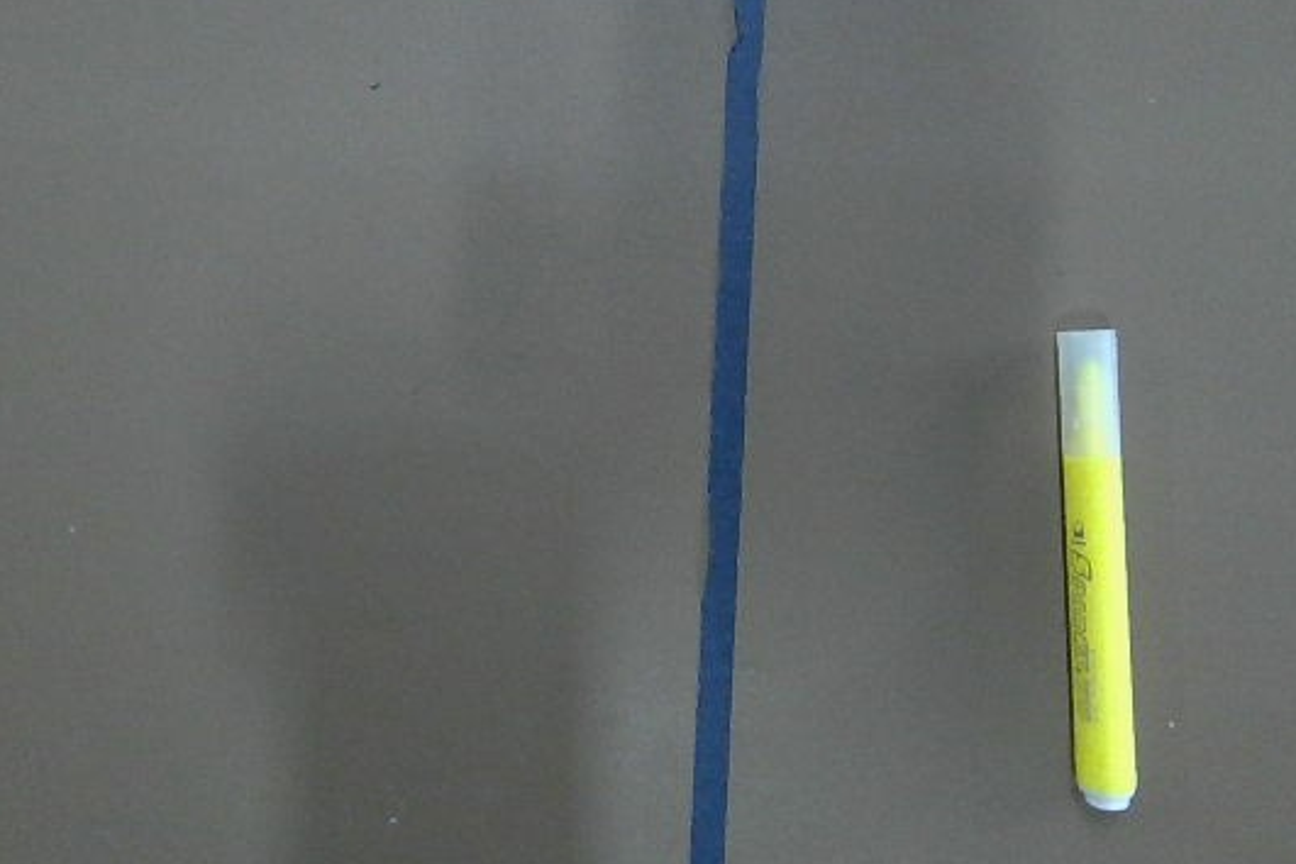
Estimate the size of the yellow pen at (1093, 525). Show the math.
Real size ≈ 13.5 cm
Opposite edges: (1084, 329), (1107, 812)
Apparent size = √((1107 - 1084)² + (812 - 329)²) = 484 px
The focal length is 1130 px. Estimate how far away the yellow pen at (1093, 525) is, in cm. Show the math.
Depth = focal length · real size / apparent size = 1130 · 13.5 / 484 = 31.5 cm
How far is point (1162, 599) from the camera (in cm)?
32.2
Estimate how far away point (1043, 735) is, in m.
0.324
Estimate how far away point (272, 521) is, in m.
0.341
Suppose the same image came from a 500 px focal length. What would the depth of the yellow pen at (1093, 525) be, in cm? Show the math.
Depth = focal length · real size / apparent size = 500 · 13.5 / 484 = 13.9 cm
